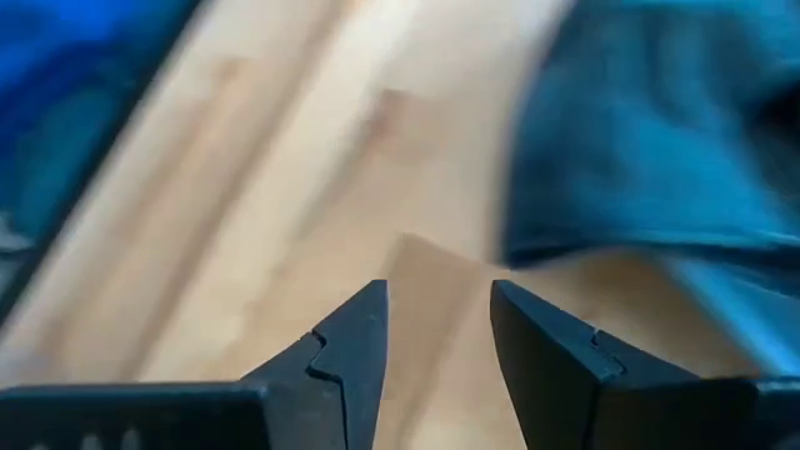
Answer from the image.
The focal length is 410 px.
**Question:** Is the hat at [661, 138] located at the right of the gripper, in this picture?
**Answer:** Yes

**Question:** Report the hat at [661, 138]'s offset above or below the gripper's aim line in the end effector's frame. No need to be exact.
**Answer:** 3 centimetres up relative to the gripper axis.

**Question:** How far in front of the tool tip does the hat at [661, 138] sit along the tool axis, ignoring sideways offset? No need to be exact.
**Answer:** 6 centimetres along the approach axis.

